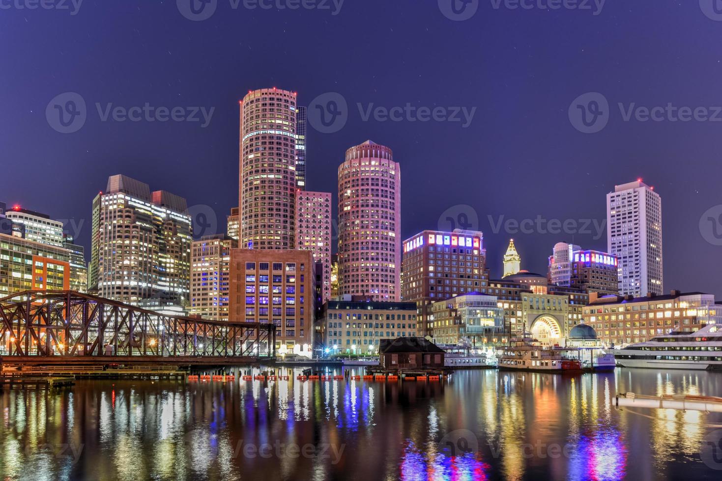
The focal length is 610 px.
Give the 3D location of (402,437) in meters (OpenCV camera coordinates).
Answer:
(3.72, 17.77, 55.34)

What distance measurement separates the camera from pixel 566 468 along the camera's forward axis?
4394 cm

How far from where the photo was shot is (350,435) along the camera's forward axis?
56.2 metres

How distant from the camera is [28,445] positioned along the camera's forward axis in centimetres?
5125

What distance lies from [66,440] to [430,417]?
36.7 metres

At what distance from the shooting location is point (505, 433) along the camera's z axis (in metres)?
57.9

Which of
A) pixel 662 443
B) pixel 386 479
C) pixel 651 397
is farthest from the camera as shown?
pixel 651 397

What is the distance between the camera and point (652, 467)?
43.8 m

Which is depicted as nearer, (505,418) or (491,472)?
(491,472)

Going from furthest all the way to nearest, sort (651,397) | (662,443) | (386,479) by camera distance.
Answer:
(651,397) > (662,443) > (386,479)

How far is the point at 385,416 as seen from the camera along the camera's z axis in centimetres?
6869

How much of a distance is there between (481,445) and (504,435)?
6.13 meters

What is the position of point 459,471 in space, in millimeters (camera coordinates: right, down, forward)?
(6822, 16003, 42438)

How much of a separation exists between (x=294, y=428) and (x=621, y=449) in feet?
96.6

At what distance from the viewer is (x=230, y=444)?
2040 inches

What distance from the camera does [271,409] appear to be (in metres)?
74.4

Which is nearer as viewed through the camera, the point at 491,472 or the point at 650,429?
the point at 491,472

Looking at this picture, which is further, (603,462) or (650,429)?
(650,429)

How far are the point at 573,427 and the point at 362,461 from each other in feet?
87.3

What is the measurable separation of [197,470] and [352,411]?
107 feet

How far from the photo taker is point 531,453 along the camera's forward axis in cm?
4853

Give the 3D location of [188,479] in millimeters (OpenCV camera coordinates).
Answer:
(-11264, 15612, 40125)

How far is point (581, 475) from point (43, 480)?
117ft
